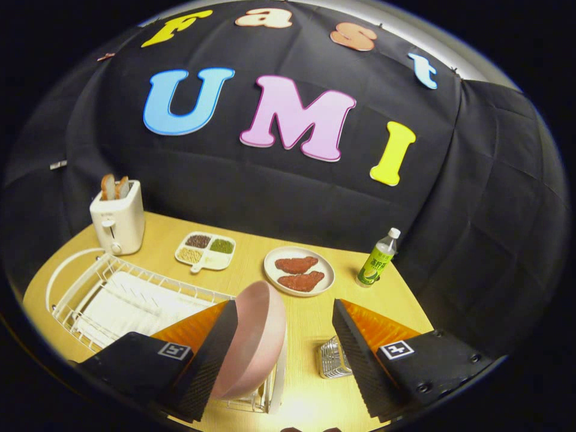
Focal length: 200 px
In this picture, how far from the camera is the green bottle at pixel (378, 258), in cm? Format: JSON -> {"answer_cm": 46.6}
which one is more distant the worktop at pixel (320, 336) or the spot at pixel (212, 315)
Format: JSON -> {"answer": "worktop at pixel (320, 336)"}
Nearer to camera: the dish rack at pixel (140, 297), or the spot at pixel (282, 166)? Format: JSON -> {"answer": "dish rack at pixel (140, 297)"}
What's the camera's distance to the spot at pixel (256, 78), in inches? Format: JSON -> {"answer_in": 17.7}
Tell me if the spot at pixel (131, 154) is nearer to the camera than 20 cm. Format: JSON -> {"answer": false}
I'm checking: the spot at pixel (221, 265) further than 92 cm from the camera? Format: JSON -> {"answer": false}
